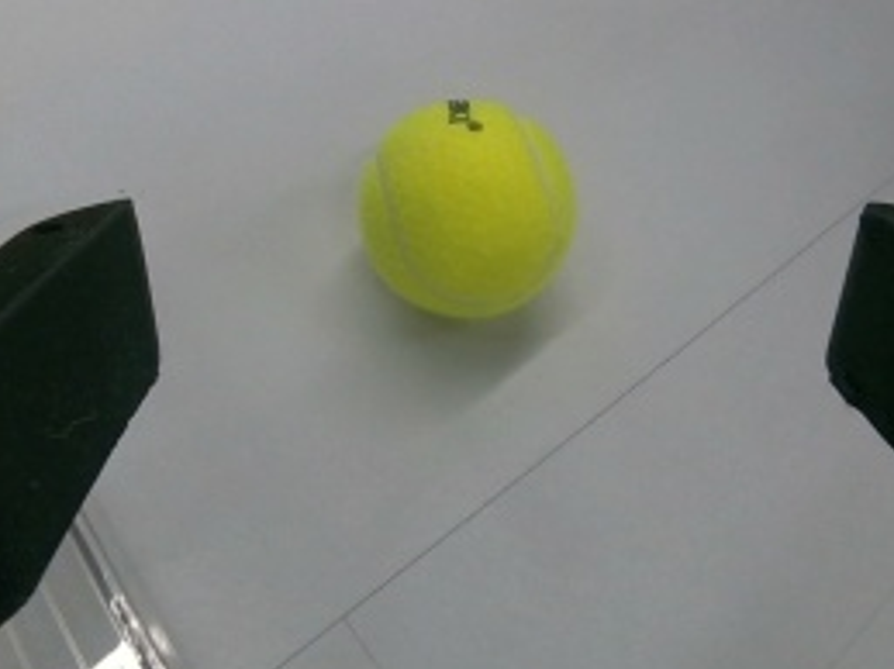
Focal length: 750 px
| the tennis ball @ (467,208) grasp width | 6.2 centimeters |
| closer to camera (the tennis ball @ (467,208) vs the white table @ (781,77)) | the tennis ball |
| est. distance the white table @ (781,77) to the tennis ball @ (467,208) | 22.0 centimeters |
